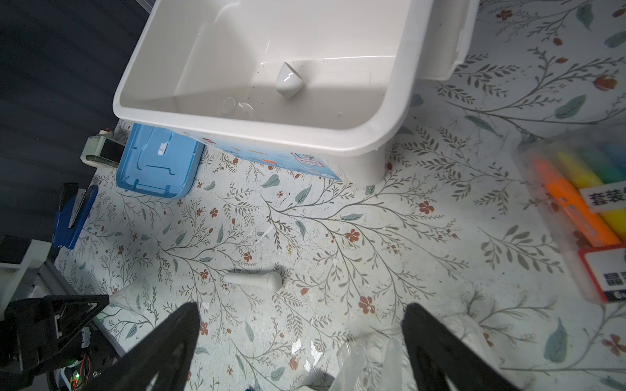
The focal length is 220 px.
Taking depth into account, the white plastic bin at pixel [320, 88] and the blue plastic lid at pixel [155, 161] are 38.7cm apart.
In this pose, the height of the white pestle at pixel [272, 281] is 2.4cm.
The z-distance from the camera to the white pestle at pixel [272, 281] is 28.7cm.
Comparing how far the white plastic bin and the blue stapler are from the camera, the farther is the blue stapler.
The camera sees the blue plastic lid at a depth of 48.2cm.
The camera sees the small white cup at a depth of 33.6cm.
